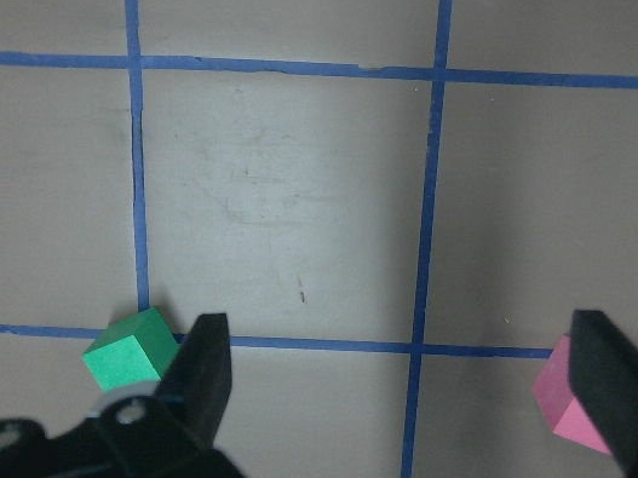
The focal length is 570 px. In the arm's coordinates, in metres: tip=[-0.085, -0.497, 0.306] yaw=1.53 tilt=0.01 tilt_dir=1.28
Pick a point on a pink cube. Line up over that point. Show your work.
Pink cube: at (559, 407)
Going straight down, the gripper lands at: (377, 155)
Offset right in the picture ≈ 0.144 m
Offset up in the picture ≈ -0.202 m
Picture right, in the arm's axes = (cos(yaw), sin(yaw)) = (cos(1.53), sin(1.53)) = (0.041, 0.999)
Picture up, in the arm's axes = (-sin(yaw), cos(yaw)) = (-0.999, 0.041)
Move = offset right × picture right + offset up × picture up = 0.144 × (0.041, 0.999) + (-0.202) × (-0.999, 0.041) = (0.208, 0.136) m
New position = tip + move = (-0.085, -0.497) + (0.208, 0.136) = (0.123, -0.361) m
Length of the move = √(0.208² + 0.136²) = 0.249 m
Lined up before the move (within 0.02 m)? 0.249 ≥ 0.02, so no
